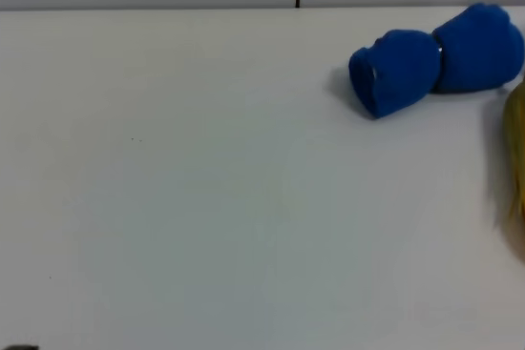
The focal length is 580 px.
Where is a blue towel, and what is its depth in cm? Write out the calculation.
Position in the image: (475, 51)
Opposite edges: (353, 87), (521, 35)
Size in the image = sqrt((521 - 353)^2 + (87 - 35)^2) = 176 px
Real size ≈ 16.8 cm
Distance from the camera = focal length * real size / size in the image = 580 * 16.8 / 176 = 55.4 cm
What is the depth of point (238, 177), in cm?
51.3
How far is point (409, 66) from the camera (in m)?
0.540
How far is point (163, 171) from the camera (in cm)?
51.6
